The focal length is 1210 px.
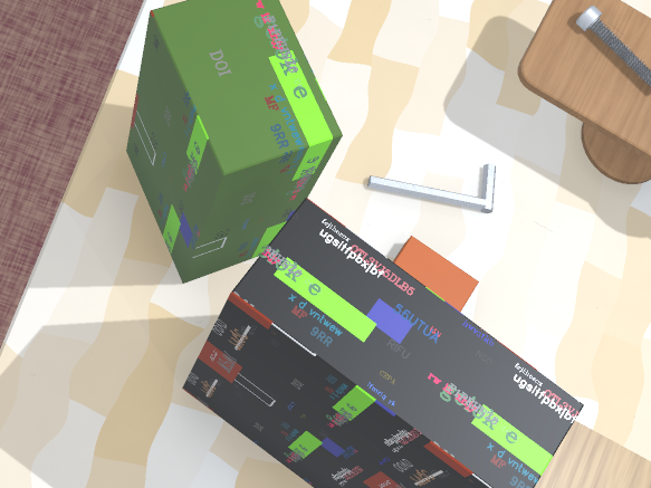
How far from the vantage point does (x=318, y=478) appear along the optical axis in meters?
0.69

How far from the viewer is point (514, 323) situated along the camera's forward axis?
2.537ft

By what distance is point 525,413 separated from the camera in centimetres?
54.3

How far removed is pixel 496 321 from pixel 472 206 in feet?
0.25

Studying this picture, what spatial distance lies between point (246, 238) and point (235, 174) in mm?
121

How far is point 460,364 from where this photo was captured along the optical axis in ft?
1.78

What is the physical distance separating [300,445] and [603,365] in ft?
0.76

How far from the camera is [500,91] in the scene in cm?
82.8

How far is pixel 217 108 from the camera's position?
58.3cm

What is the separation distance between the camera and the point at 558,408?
54.8 cm

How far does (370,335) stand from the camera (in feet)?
1.77

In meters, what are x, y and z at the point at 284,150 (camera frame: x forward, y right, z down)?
(0.584, -0.020, -0.045)

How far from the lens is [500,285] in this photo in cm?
78.0

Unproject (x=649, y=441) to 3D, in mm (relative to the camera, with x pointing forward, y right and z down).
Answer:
(767, 205, 125)

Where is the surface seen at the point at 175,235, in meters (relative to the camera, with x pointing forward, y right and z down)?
(0.706, -0.087, -0.005)
